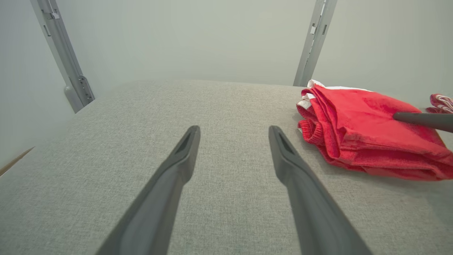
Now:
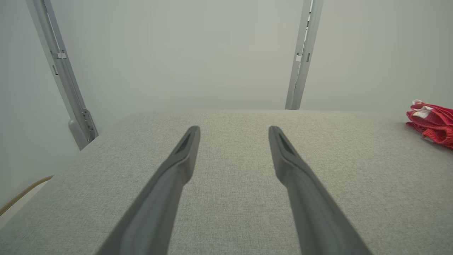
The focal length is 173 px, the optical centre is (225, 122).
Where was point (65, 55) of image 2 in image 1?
[58, 15]
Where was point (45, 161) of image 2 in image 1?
[40, 128]
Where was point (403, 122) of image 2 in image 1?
[424, 107]
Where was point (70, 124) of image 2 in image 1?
[65, 91]
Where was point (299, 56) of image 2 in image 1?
[314, 28]
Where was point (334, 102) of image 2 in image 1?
[347, 83]
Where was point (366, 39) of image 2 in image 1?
[392, 12]
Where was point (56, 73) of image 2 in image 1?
[48, 35]
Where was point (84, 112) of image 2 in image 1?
[81, 79]
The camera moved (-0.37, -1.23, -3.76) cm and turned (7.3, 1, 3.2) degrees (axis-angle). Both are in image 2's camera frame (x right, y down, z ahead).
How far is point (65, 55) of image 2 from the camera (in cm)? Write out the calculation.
In image 1: (58, 15)
Lens distortion: too large to triangulate
Depth by eye ~ 69.5 cm
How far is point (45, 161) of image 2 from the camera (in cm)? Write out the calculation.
In image 1: (40, 128)
Lens distortion: too large to triangulate
Depth by eye ~ 58.2 cm
